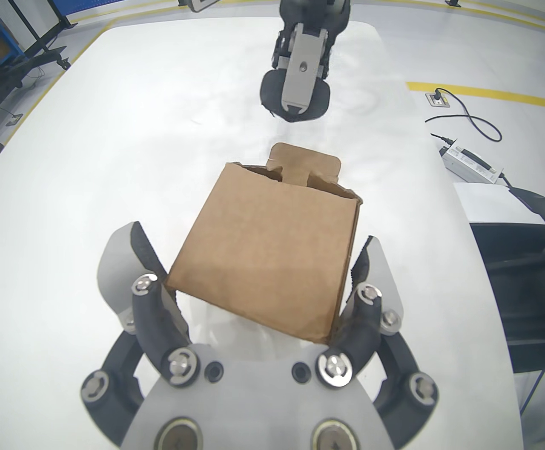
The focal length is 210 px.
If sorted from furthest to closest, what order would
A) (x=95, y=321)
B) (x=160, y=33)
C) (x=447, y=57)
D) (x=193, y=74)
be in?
(x=447, y=57)
(x=160, y=33)
(x=193, y=74)
(x=95, y=321)

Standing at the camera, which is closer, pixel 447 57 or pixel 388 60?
pixel 388 60

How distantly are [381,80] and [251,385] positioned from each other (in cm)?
41.2

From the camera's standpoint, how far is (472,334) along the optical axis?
0.151 metres

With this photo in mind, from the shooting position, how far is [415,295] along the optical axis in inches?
6.54

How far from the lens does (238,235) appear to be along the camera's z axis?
106mm

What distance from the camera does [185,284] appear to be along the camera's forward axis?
0.313ft

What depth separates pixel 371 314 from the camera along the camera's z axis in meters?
0.076

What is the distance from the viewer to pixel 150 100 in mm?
290

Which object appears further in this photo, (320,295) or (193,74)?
(193,74)

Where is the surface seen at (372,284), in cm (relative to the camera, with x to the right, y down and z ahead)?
(5.0, 2.5, 8.9)

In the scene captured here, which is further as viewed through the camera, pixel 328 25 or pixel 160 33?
pixel 160 33

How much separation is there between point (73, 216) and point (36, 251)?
0.048m

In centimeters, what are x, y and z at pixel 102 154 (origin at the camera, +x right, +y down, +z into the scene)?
(-19.8, -9.4, 24.6)

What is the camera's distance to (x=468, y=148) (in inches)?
38.48

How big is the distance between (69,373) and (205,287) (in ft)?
0.522

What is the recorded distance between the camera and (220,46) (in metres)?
0.350

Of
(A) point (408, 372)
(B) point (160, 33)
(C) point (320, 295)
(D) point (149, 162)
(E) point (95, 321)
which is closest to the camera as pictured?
(A) point (408, 372)

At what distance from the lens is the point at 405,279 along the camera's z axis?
172 mm

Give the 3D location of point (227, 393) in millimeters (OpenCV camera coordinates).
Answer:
(-9, 45, 54)

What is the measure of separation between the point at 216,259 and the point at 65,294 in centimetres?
17.4

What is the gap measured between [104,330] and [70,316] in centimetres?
3.7

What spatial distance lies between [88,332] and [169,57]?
0.427 meters
